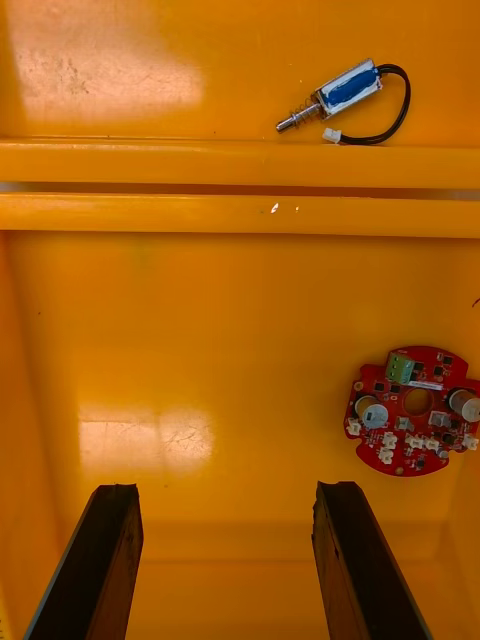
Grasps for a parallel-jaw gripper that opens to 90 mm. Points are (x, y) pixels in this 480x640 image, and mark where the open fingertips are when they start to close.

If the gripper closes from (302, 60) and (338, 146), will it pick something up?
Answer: Yes

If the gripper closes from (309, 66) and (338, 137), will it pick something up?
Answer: Yes

